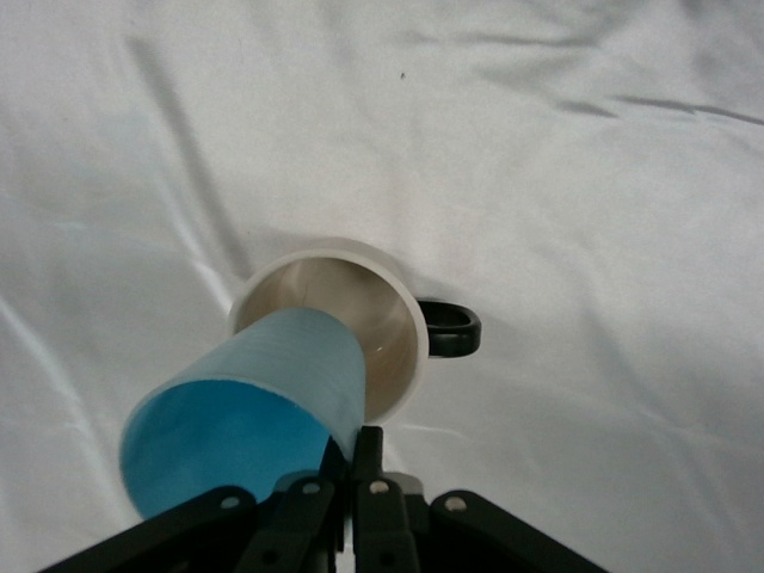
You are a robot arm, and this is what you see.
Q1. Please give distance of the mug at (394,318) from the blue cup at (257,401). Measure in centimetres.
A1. 11.0 cm

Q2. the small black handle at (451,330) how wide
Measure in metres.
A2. 0.032 m

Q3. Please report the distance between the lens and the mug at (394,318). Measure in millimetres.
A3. 290 mm

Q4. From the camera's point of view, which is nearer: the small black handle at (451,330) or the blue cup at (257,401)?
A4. The blue cup

